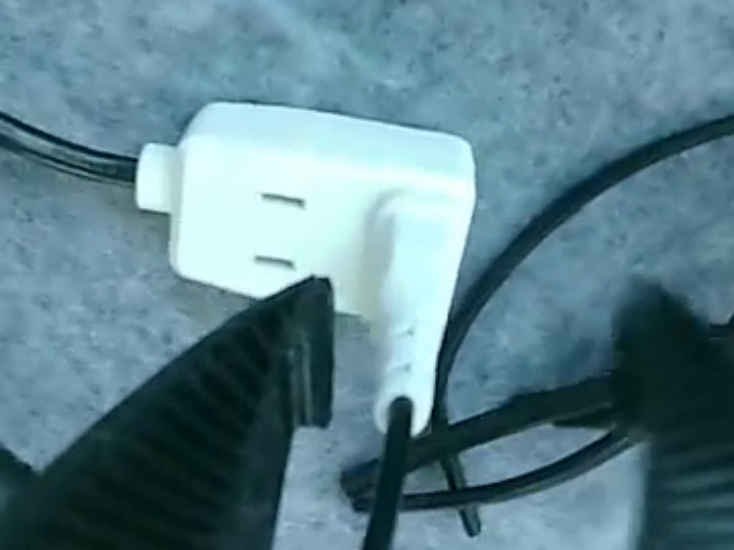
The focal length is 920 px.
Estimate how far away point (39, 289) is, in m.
0.183
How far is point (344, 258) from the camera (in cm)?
16.6
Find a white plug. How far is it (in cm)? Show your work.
Location: (274, 195)
Endpoints: (170, 229), (453, 289)
Apparent size = sqrt((453 - 170)**2 + (289 - 229)**2) = 289 px
True size ~ 5.3 cm
Depth = focal length * true size / apparent size = 920 * 5.3 / 289 = 16.9 cm
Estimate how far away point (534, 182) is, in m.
0.172
